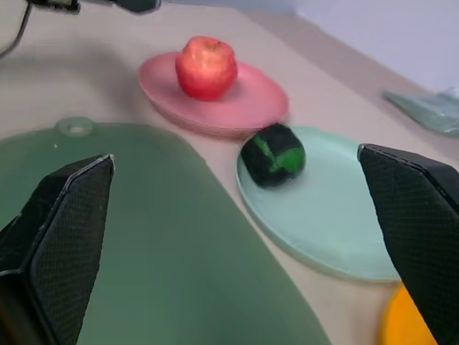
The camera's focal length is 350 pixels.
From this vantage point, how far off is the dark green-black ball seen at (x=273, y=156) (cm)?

32.0 cm

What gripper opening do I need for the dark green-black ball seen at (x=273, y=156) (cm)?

5.6 cm

